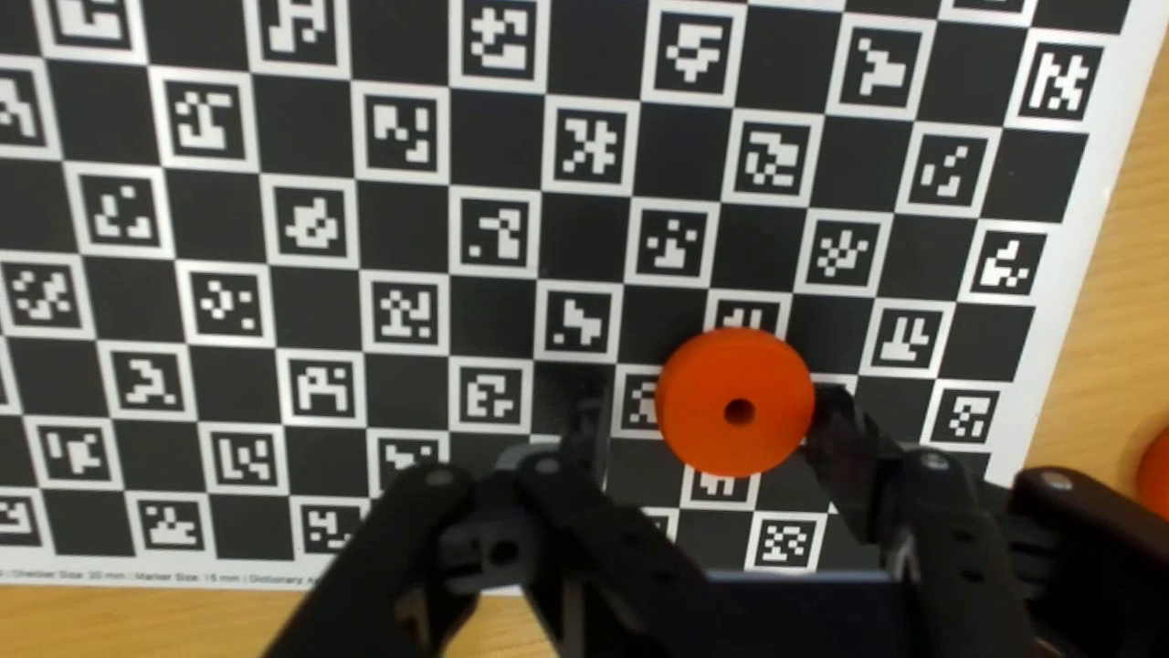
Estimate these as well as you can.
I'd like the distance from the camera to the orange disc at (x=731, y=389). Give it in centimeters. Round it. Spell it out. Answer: Fifteen centimetres.
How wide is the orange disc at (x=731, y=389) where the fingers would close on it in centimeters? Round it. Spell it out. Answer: Four centimetres.
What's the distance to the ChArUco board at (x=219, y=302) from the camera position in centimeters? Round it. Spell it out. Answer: Fifteen centimetres.
